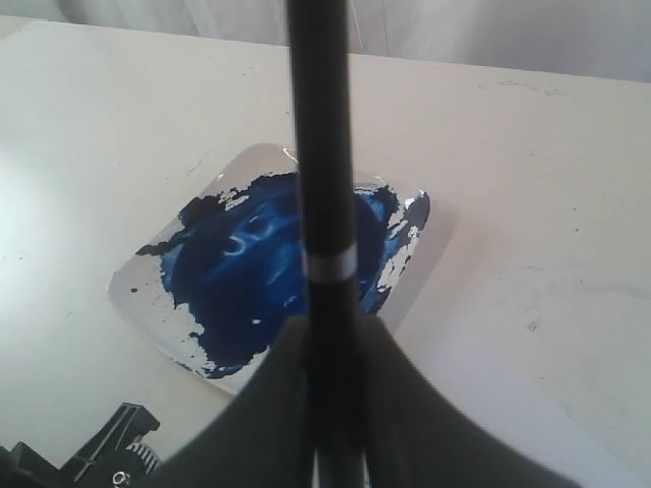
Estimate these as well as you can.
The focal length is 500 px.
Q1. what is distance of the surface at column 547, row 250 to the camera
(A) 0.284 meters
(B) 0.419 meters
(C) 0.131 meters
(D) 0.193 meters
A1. (B)

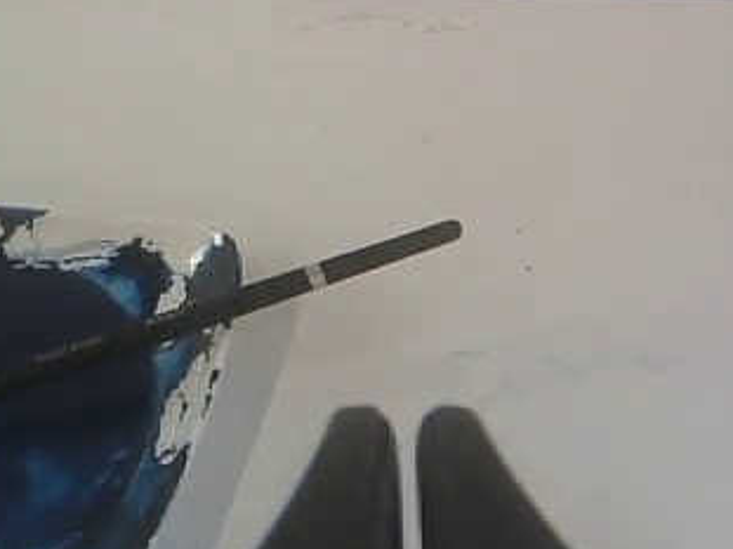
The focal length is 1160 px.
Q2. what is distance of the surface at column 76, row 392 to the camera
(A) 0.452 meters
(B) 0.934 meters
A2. (A)

